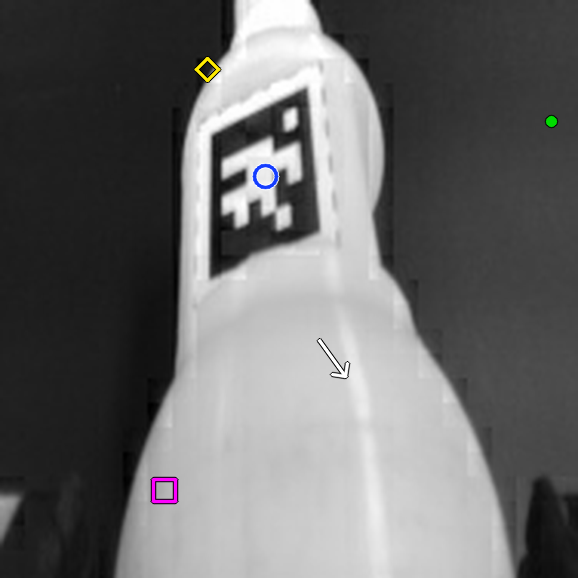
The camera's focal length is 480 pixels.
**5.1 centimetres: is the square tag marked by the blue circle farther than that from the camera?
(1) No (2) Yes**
2

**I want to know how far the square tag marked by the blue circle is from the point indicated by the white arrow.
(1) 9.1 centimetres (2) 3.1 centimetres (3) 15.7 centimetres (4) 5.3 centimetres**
2

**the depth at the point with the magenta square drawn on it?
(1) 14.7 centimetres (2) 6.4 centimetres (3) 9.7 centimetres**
2

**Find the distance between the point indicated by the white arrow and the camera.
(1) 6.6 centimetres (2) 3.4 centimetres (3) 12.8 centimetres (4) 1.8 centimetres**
1

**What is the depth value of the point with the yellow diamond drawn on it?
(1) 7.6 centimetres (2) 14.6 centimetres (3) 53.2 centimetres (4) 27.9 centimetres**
2

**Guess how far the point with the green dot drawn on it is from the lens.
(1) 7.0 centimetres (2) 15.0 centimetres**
2

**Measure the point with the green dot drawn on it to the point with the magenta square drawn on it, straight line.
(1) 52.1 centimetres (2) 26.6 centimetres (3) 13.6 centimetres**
3

